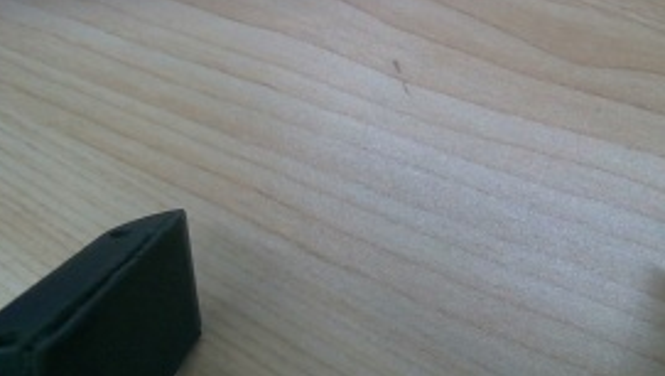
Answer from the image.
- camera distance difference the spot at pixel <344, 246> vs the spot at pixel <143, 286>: 3.2 cm
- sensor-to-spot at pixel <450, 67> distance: 12.1 cm
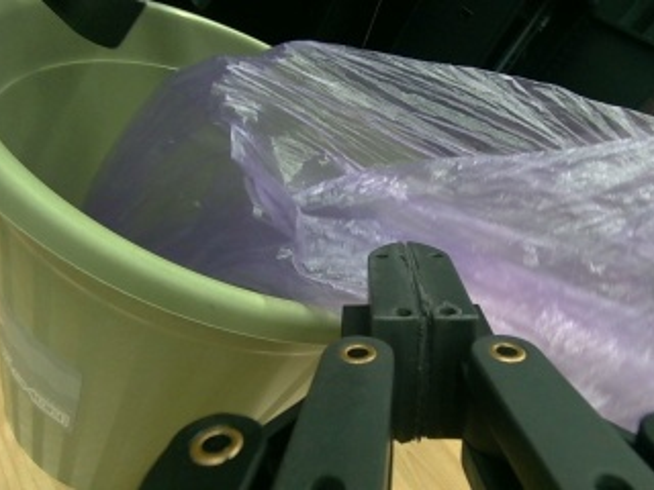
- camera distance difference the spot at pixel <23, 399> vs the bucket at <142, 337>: 6.4 cm
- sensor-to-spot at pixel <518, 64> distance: 179.6 cm
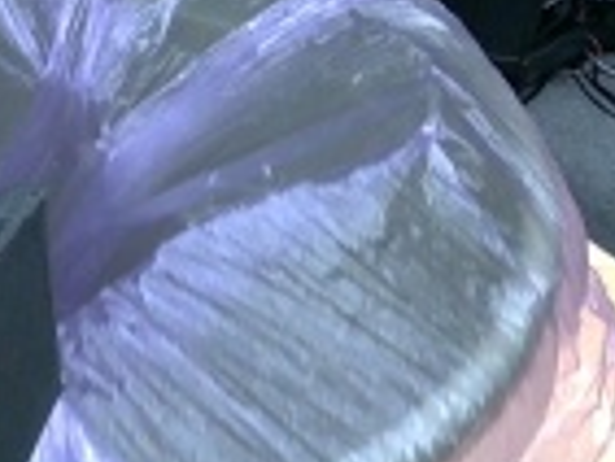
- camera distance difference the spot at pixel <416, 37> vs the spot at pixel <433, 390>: 7.9 cm
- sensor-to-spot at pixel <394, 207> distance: 16.6 cm
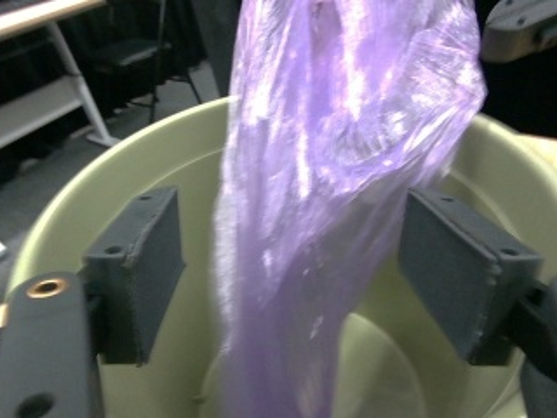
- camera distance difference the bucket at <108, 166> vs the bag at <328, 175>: 6.5 cm
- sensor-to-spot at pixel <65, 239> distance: 16.7 cm
